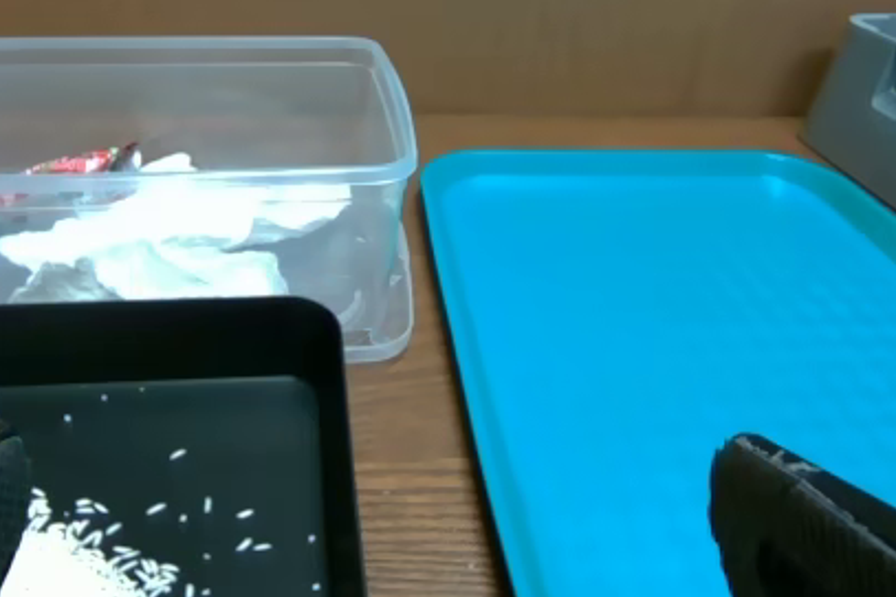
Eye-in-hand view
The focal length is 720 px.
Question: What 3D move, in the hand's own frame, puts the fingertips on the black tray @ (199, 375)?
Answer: left: 0.081 m, down: 0.143 m, forward: 0.193 m

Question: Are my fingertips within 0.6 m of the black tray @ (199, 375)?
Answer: yep

